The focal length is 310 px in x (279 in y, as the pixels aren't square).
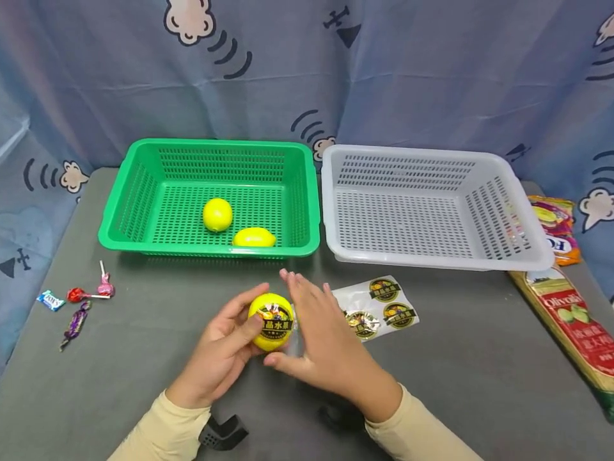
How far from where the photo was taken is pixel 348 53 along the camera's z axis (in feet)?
1.563

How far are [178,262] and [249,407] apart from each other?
290mm

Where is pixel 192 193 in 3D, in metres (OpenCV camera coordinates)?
(-0.244, -0.088, 0.625)

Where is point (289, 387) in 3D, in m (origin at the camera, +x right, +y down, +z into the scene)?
(-0.025, 0.254, 0.449)

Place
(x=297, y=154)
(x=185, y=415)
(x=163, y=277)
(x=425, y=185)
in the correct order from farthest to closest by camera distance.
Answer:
1. (x=425, y=185)
2. (x=297, y=154)
3. (x=163, y=277)
4. (x=185, y=415)

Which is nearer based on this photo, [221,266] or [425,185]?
[221,266]

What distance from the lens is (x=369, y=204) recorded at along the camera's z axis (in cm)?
65.3

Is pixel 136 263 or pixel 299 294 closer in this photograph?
pixel 299 294

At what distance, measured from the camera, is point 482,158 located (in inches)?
26.06

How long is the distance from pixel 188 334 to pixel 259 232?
22.8 centimetres

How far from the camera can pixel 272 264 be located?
0.568 m

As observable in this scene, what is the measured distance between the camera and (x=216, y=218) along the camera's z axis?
1.812ft

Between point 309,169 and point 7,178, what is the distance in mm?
497

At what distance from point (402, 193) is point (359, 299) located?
0.840 feet

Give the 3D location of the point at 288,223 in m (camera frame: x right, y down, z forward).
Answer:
(-0.036, -0.015, 0.599)

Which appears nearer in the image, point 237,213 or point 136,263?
point 136,263

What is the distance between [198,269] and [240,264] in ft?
0.258

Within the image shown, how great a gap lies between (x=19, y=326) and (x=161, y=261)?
24.7cm

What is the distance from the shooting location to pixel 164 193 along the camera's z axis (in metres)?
0.612

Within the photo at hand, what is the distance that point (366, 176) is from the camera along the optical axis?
0.645 metres

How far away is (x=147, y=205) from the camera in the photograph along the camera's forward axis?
1.868ft

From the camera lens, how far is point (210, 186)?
0.644 meters

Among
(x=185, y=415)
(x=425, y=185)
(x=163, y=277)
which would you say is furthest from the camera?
(x=425, y=185)
